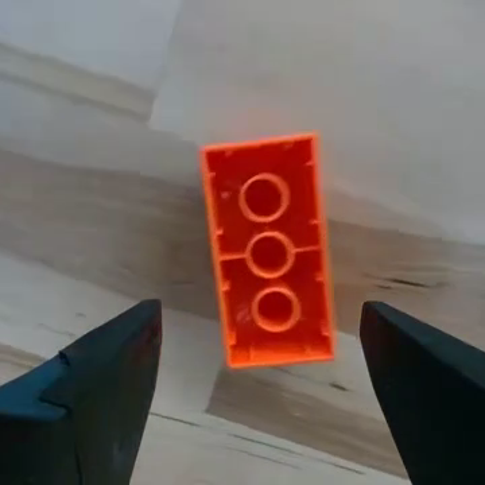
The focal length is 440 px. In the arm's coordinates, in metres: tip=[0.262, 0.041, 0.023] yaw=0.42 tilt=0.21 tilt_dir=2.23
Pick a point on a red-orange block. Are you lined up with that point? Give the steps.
Red-orange block: at (267, 255)
Where the gripper would land: (267, 305)
Error right in the image ≈ 0.000 m
Error up in the image ≈ 0.014 m
Image right, in the arm's axes = (cos(yaw), sin(yaw)) = (cos(0.42), sin(0.42)) = (0.913, 0.408)
Image up, in the arm's axes = (-sin(yaw), cos(yaw)) = (-0.408, 0.913)
Move = error right * image right + error up * image up = 0.000 * (0.913, 0.408) + 0.014 * (-0.408, 0.913) = (-0.006, 0.013) m
New position = tip + move = (0.262, 0.041) + (-0.006, 0.013) = (0.256, 0.054) m
Distance to move = sqrt((-0.006)^2 + 0.013^2) = 0.014 m
Lined up (within 0.02 m)? 0.014 < 0.02, so yes
